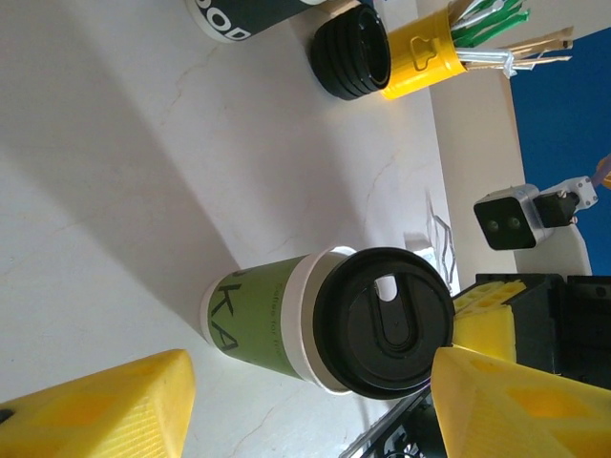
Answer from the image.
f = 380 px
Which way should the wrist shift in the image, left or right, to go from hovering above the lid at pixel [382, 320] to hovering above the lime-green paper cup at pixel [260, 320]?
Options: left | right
left
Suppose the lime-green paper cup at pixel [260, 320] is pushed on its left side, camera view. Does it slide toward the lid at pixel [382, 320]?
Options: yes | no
yes
